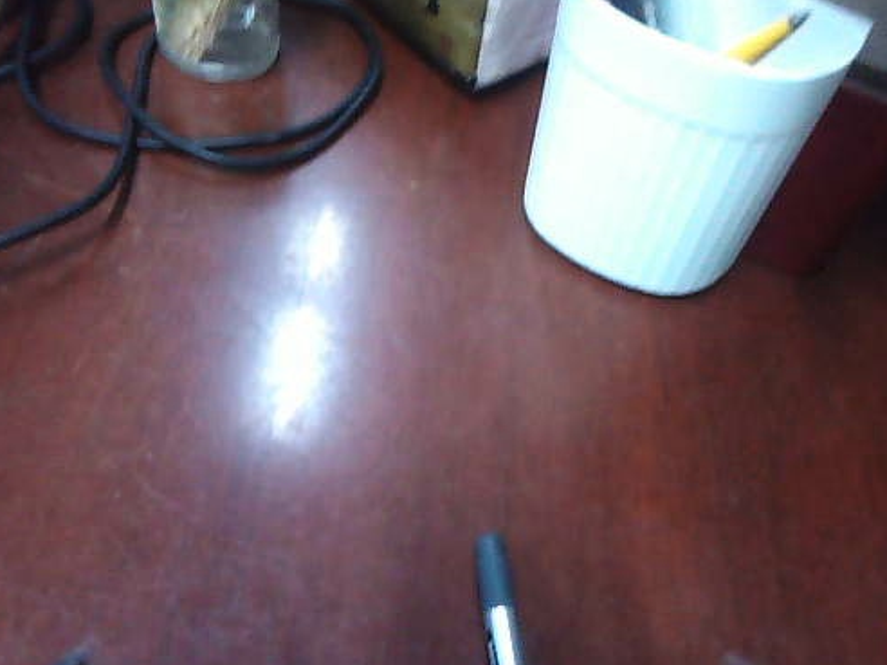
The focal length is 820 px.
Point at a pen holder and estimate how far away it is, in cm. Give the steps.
Pixel: (667, 143)
Endpoints: (548, 70), (787, 169)
Span in the image = √((787 − 548)² + (169 − 70)²) = 259 px
Real span ≈ 8.1 cm
Distance from the camera = focal length × real span / span in the image = 820 × 8.1 / 259 = 25.6 cm
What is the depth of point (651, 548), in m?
0.246
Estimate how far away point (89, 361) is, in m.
0.257
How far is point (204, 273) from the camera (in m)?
0.282
